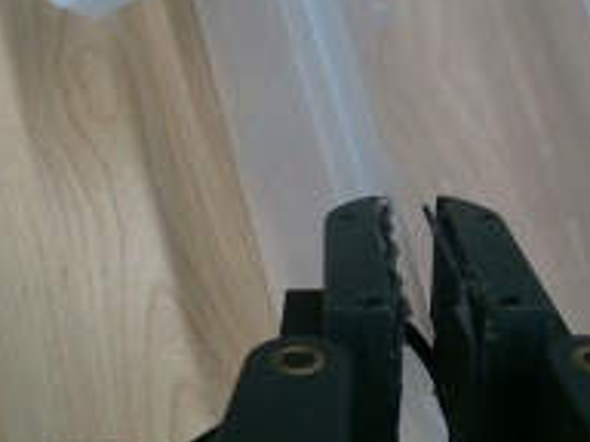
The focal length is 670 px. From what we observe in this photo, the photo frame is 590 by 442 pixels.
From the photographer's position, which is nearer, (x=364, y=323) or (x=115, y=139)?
(x=364, y=323)

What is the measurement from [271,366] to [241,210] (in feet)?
0.468

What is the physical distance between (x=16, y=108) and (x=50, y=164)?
0.019 meters

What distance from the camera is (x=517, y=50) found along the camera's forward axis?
25.3cm

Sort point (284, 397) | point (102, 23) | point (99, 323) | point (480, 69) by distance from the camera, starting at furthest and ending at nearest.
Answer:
1. point (480, 69)
2. point (102, 23)
3. point (99, 323)
4. point (284, 397)

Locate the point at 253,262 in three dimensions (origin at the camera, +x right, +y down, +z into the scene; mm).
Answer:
(-12, 13, 207)

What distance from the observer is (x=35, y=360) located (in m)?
0.185

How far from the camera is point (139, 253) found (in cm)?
20.0

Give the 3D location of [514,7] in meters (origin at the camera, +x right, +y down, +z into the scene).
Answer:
(0.088, -0.085, 0.259)

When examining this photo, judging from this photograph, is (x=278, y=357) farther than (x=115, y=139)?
No

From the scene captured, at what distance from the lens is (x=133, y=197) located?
203 mm

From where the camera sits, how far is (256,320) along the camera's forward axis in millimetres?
203

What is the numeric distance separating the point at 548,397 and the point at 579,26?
23.9 centimetres

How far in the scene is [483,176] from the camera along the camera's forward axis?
0.770ft

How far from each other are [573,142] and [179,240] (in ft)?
0.501

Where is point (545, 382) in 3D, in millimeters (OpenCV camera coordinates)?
(26, 17, 68)

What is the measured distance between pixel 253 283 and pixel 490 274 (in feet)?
0.428

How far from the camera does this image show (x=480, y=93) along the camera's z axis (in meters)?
0.244

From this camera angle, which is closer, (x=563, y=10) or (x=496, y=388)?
(x=496, y=388)

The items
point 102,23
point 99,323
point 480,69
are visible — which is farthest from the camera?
point 480,69

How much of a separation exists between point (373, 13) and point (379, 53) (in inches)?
0.63

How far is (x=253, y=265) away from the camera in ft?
0.678

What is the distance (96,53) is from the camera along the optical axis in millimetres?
212
